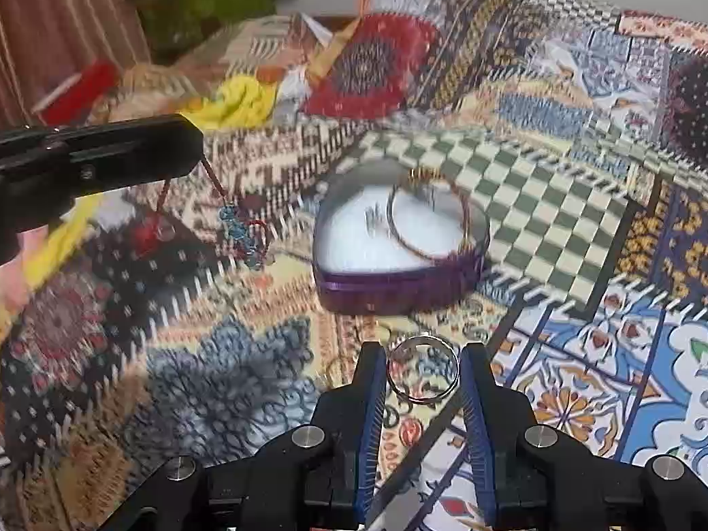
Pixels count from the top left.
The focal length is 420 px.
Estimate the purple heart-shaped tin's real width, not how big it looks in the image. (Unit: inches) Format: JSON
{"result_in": 3.8}

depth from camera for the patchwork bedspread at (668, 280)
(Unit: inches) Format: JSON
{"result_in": 9.5}

